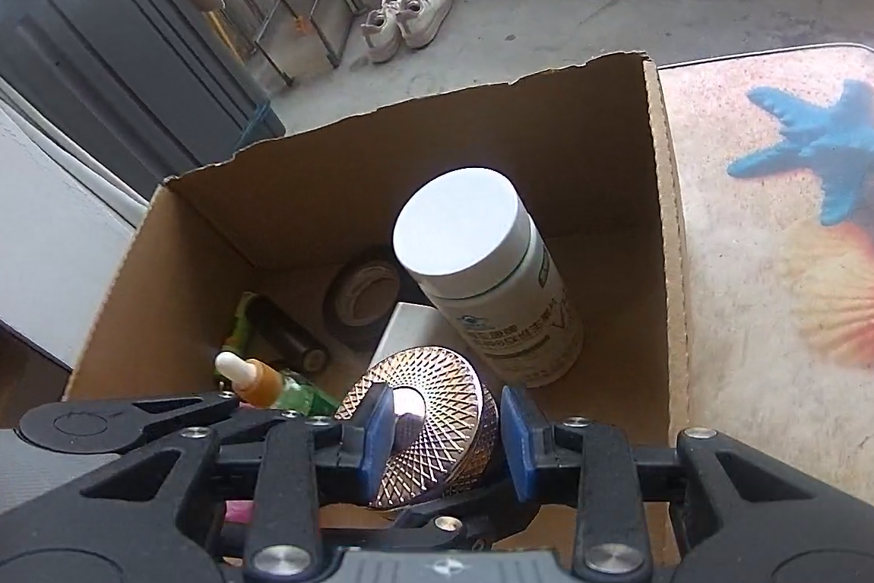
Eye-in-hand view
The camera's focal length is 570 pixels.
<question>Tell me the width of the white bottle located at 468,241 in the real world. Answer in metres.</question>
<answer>0.045 metres</answer>
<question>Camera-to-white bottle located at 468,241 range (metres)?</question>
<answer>0.195 metres</answer>
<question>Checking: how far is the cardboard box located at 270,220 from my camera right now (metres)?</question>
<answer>0.342 metres</answer>
